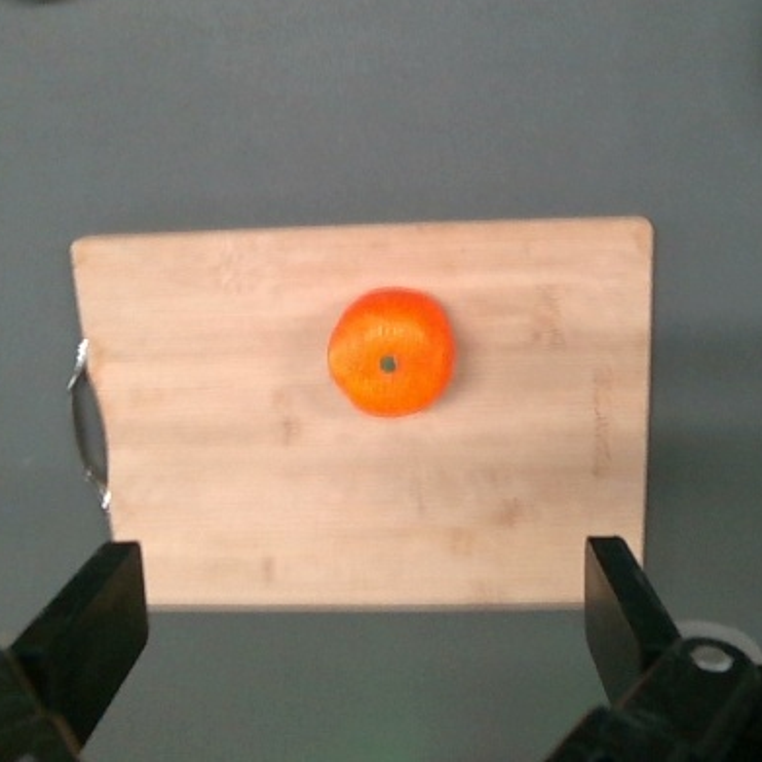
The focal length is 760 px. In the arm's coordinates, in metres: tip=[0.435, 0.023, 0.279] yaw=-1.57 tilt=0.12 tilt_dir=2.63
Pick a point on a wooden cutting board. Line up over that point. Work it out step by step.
Wooden cutting board: at (260, 490)
Spot straight below the gripper: (420, 341)
Offset right in the image ≈ -0.104 m
Offset up in the image ≈ -0.109 m
Image right, in the arm's axes = (cos(yaw), sin(yaw)) = (cos(-1.57), sin(-1.57)) = (0.001, -1.000)
Image up, in the arm's axes = (-sin(yaw), cos(yaw)) = (1.000, 0.001)
Move = offset right × image right + offset up × image up = -0.104 × (0.001, -1.000) + (-0.109) × (1.000, 0.001) = (-0.109, 0.104) m
New position = tip + move = (0.435, 0.023) + (-0.109, 0.104) = (0.326, 0.127) m
Length of the move = √((-0.109)² + 0.104²) = 0.151 m
Lined up before the move (within 0.02 m)? 0.151 ≥ 0.02, so no
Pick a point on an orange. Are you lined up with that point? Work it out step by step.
Orange: at (390, 351)
Spot straight below the gripper: (420, 341)
Offset right in the image ≈ -0.015 m
Offset up in the image ≈ -0.005 m
Image right, in the arm's axes = (cos(yaw), sin(yaw)) = (cos(-1.57), sin(-1.57)) = (0.001, -1.000)
Image up, in the arm's axes = (-sin(yaw), cos(yaw)) = (1.000, 0.001)
Move = offset right × image right + offset up × image up = -0.015 × (0.001, -1.000) + (-0.005) × (1.000, 0.001) = (-0.005, 0.015) m
New position = tip + move = (0.435, 0.023) + (-0.005, 0.015) = (0.430, 0.038) m
Length of the move = √((-0.005)² + 0.015²) = 0.016 m
Lined up (within 0.02 m)? 0.016 < 0.02, so yes
